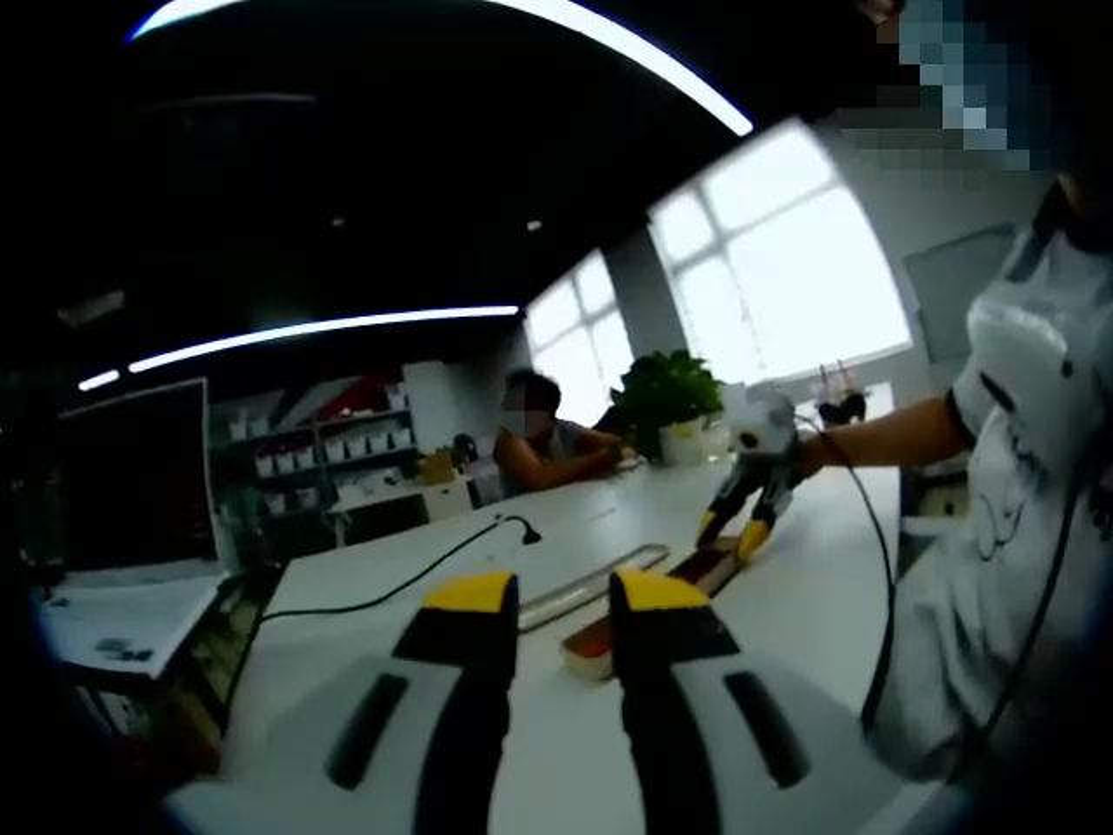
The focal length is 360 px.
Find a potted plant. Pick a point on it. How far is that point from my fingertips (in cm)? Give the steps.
Where the fingertips would meet: pixel (558, 555), depth ≈ 12.4 cm
Potted plant: pixel (666, 399), depth ≈ 113.7 cm
Ahead = object depth - fingertip depth = 113.7 - 12.4 = 101.3 cm
Right of the fingertips ≈ 32.8 cm
Down from the fingertips ≈ -10.2 cm
Total distance = √(ahead² + right² + down²) = √(101.3² + 32.8² + (-10.2)²) = 107.0 cm
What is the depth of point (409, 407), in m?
4.768
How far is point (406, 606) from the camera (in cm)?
42.9
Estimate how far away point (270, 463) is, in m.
3.622
